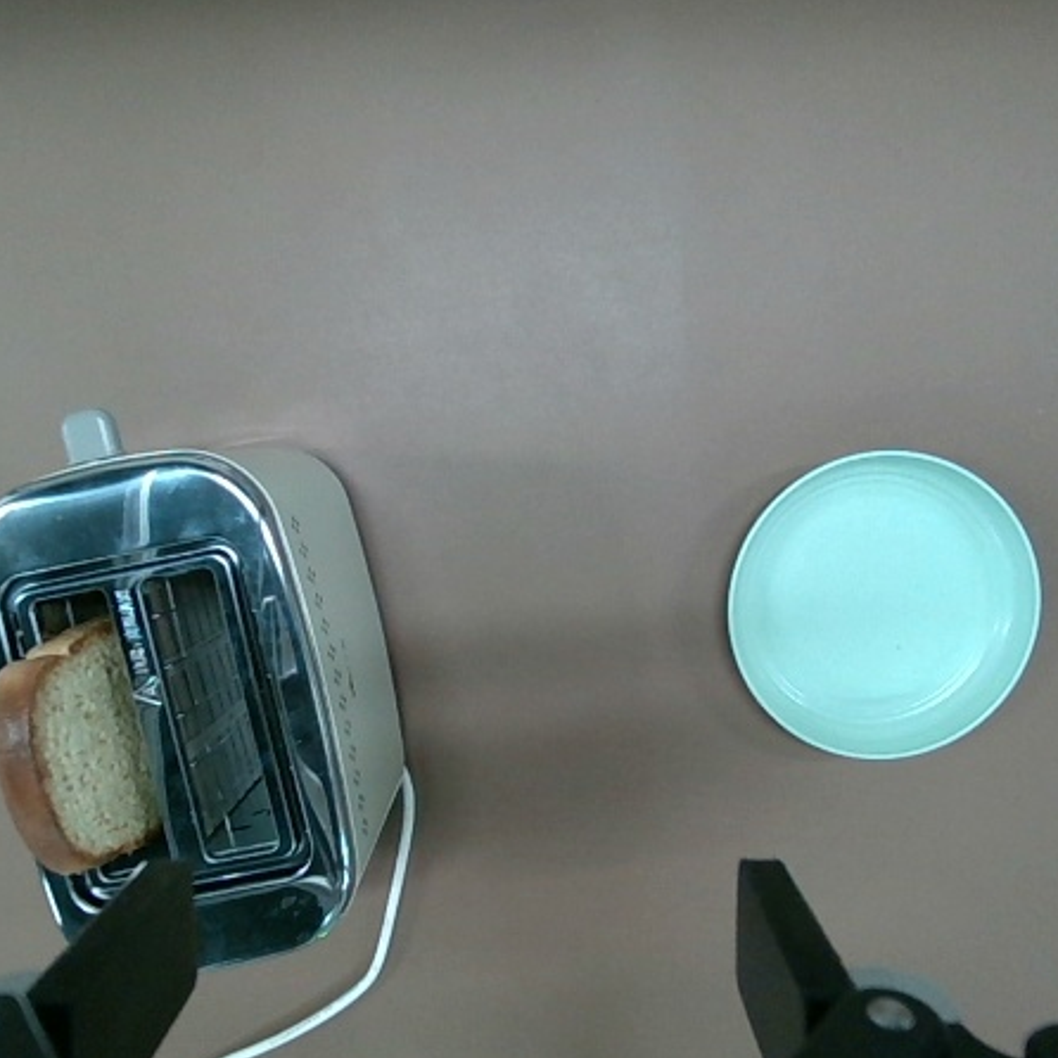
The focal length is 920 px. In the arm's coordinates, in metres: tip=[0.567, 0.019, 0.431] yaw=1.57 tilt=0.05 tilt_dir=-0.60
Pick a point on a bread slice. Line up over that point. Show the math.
Bread slice: at (69, 743)
Going straight down, the gripper lands at: (529, 538)
Offset right in the image ≈ -0.201 m
Offset up in the image ≈ -0.059 m
Image right, in the arm's axes = (cos(yaw), sin(yaw)) = (cos(1.57), sin(1.57)) = (0.001, 1.000)
Image up, in the arm's axes = (-sin(yaw), cos(yaw)) = (-1.000, 0.001)
Move = offset right × image right + offset up × image up = -0.201 × (0.001, 1.000) + (-0.059) × (-1.000, 0.001) = (0.059, -0.201) m
Target = tip + move = (0.567, 0.019) + (0.059, -0.201) = (0.626, -0.182) m
Length of the move = √(0.059² + (-0.201)²) = 0.209 m
Lined up before the move (within 0.02 m)? 0.209 ≥ 0.02, so no
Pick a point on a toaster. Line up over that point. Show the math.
Toaster: at (221, 563)
Going straight down, the gripper lands at: (529, 538)
Offset right in the image ≈ -0.137 m
Offset up in the image ≈ 0.017 m, after correcting for the viewing angle (in raw pixels, the point is below the landing spot)
Image right, in the arm's axes = (cos(yaw), sin(yaw)) = (cos(1.57), sin(1.57)) = (0.001, 1.000)
Image up, in the arm's axes = (-sin(yaw), cos(yaw)) = (-1.000, 0.001)
Move = offset right × image right + offset up × image up = -0.137 × (0.001, 1.000) + 0.017 × (-1.000, 0.001) = (-0.017, -0.137) m
Target = tip + move = (0.567, 0.019) + (-0.017, -0.137) = (0.550, -0.118) m
Length of the move = √((-0.017)² + (-0.137)²) = 0.138 m
Lined up before the move (within 0.02 m)? 0.138 ≥ 0.02, so no
